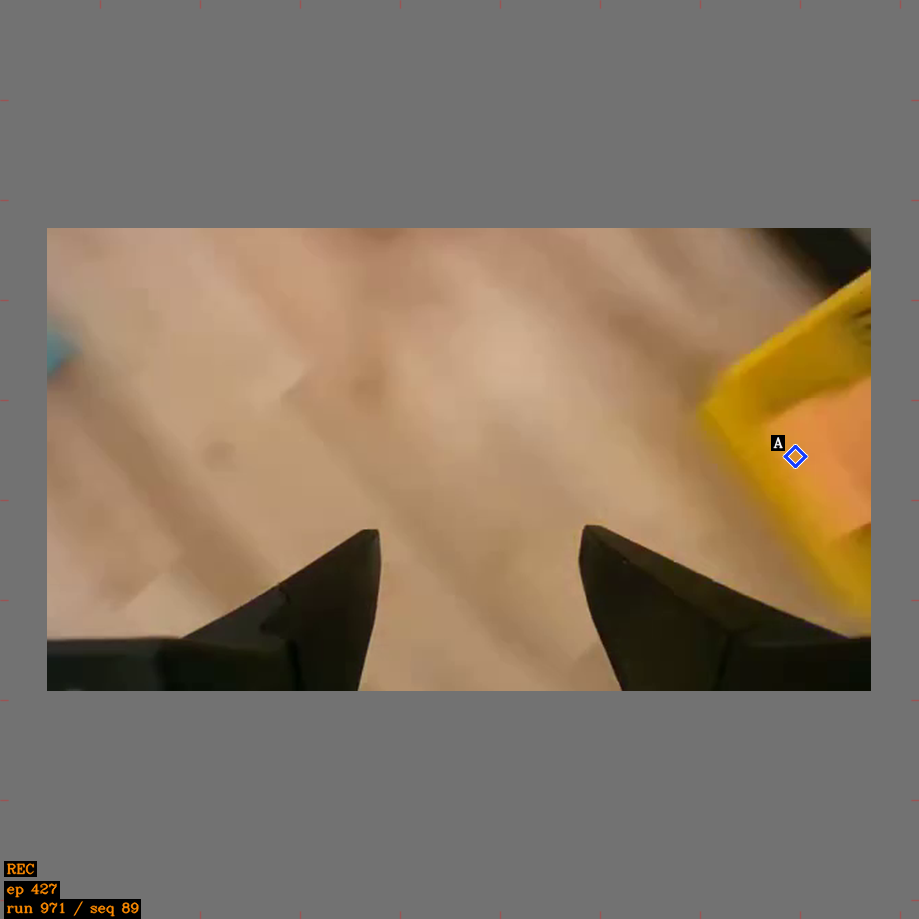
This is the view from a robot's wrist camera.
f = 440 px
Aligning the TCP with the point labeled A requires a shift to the right.
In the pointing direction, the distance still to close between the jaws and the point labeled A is 9 cm.
